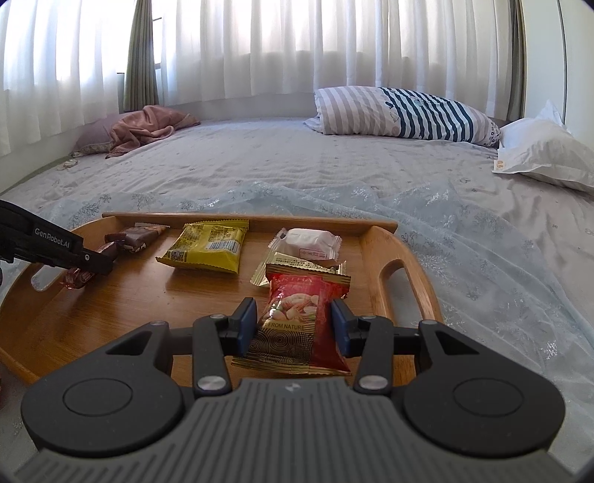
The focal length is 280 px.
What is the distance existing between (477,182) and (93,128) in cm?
152.0

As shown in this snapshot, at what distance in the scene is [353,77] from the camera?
1329 millimetres

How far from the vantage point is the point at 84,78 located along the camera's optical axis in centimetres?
89.7

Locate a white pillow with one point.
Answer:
(546, 152)

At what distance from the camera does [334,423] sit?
44mm

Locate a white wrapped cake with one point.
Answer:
(308, 240)

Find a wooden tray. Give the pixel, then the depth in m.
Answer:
(386, 238), 0.253 m

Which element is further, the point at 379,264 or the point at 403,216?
the point at 403,216

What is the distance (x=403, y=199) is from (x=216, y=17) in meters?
1.623

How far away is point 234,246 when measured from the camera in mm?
258

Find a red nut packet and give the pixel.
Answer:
(297, 308)

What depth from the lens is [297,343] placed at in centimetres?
12.2

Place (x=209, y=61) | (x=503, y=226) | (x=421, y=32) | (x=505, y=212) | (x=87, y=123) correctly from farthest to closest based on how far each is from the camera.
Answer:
(x=209, y=61) → (x=421, y=32) → (x=87, y=123) → (x=505, y=212) → (x=503, y=226)

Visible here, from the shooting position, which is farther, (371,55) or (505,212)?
(371,55)

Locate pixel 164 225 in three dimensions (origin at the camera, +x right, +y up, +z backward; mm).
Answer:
(-156, 14, -307)

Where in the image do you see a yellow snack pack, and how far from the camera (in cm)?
[208,245], 25.4 cm

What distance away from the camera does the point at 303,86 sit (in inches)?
55.09

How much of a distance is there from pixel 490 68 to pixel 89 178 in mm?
2021

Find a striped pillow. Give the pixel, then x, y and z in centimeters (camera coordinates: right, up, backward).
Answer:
(408, 112), at (48.3, 53.1, -102.0)

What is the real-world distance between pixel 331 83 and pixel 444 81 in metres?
0.682

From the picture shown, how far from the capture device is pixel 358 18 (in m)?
1.147

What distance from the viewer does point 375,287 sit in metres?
0.216

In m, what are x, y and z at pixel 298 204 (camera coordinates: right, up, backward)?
(0.005, 0.041, -0.352)
